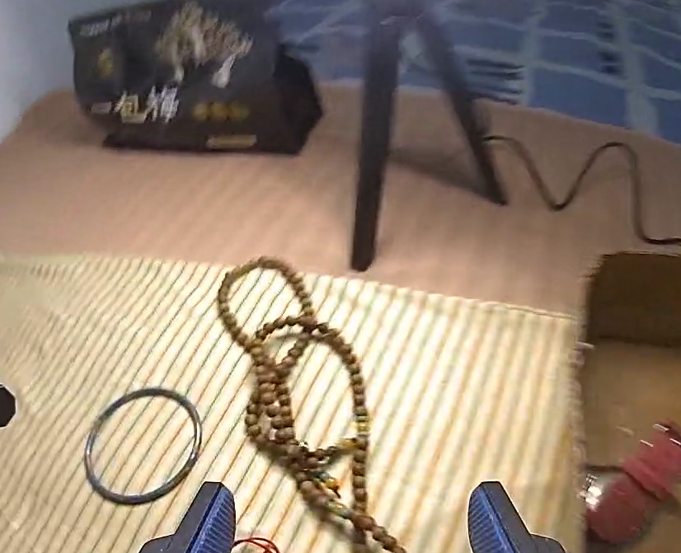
Depth-wise, of the point at 352,550 and the point at 580,11, the nearer is the point at 352,550.
Depth-wise, of the point at 231,215 and the point at 141,527, the nearer is the point at 141,527.
Depth-wise, of the point at 410,422 and the point at 486,0, the nearer is the point at 410,422.
The estimated depth of the point at 58,499 from the camera is 22.8 cm.
The point at 580,11 lies at a distance from the point at 352,550 of about 89.0 cm.
